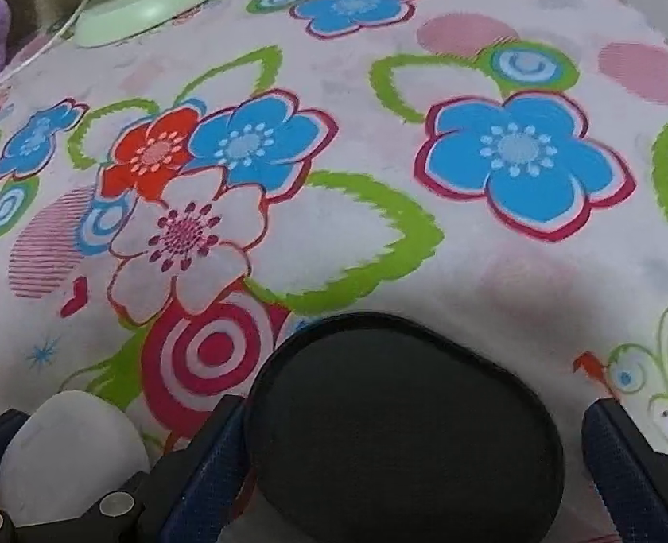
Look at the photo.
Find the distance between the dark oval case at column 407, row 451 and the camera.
It's 11 centimetres away.
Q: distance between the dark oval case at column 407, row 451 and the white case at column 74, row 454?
I'd say 9 centimetres.
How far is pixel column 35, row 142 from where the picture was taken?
Looks like 27 centimetres.
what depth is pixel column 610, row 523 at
Depth: 9 centimetres.
